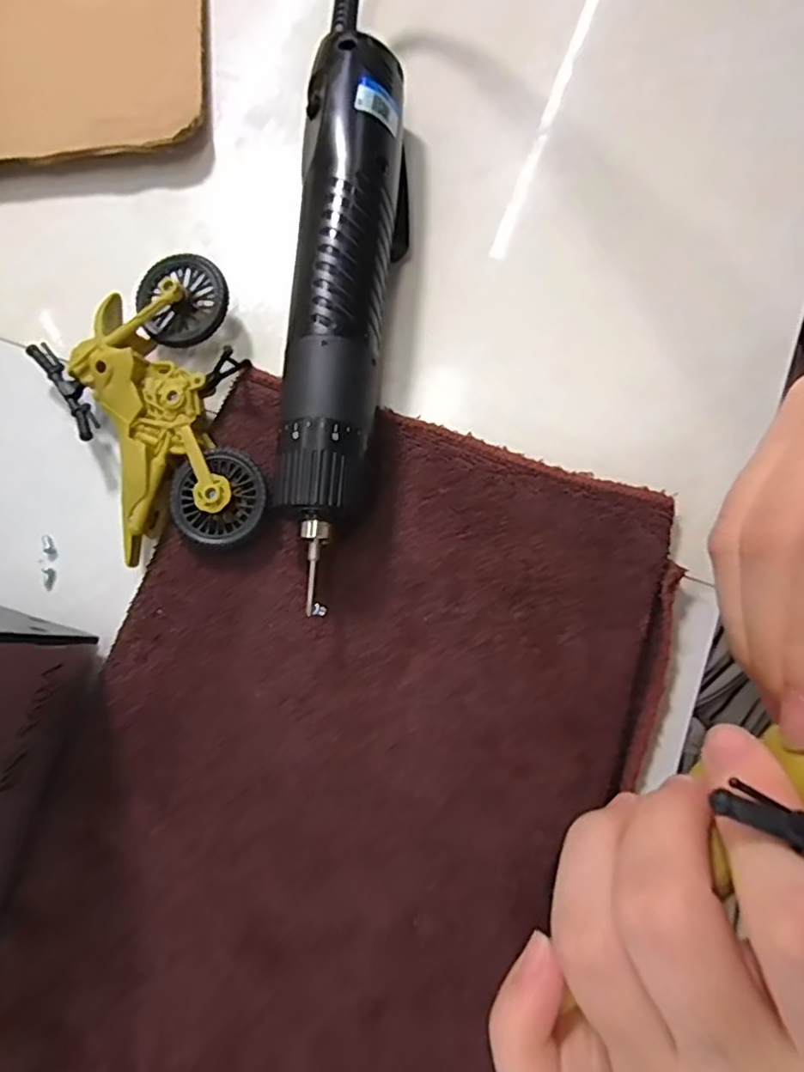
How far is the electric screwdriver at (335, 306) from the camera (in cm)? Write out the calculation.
Opposite edges: (368, 36), (316, 617)
True size parallel to the image plane ~ 22.7 cm
Apparent size = sqrt((368 - 316)**2 + (617 - 36)**2) = 583 px
Focal length ~ 600 px
Depth = focal length * true size / apparent size = 600 * 22.7 / 583 = 23.4 cm
